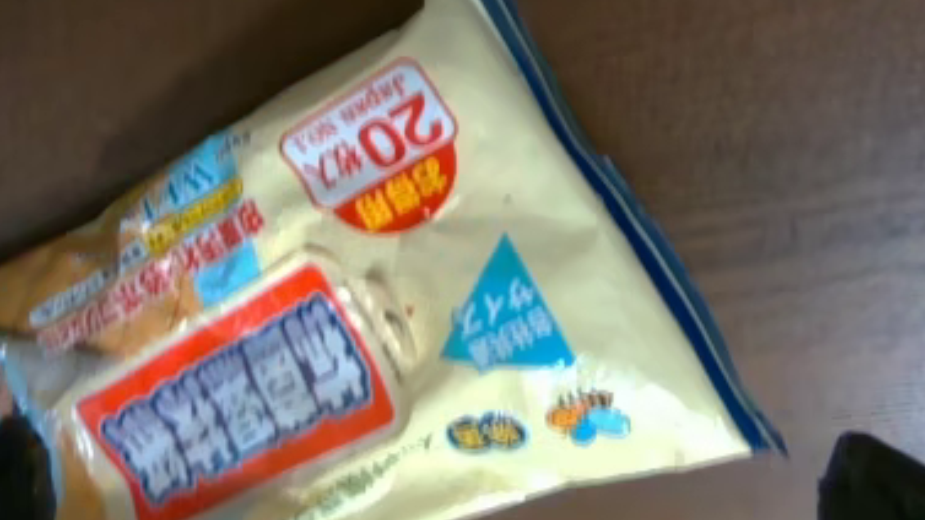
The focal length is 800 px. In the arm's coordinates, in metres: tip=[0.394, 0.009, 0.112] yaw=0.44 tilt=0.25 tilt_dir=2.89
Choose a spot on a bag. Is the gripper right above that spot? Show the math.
Bag: pixel (366, 334)
Where the gripper would land: (510, 235)
Offset right in the image ≈ -0.032 m
Offset up in the image ≈ -0.026 m
Image right, in the arm's axes = (cos(yaw), sin(yaw)) = (cos(0.44), sin(0.44)) = (0.905, 0.426)
Image up, in the arm's axes = (-sin(yaw), cos(yaw)) = (-0.426, 0.905)
Move = offset right × image right + offset up × image up = -0.032 × (0.905, 0.426) + (-0.026) × (-0.426, 0.905) = (-0.018, -0.037) m
Target = tip + move = (0.394, 0.009) + (-0.018, -0.037) = (0.376, -0.028) m
Distance to move = √((-0.018)² + (-0.037)²) = 0.041 m
Lined up (within 0.02 m)? 0.041 ≥ 0.02, so no
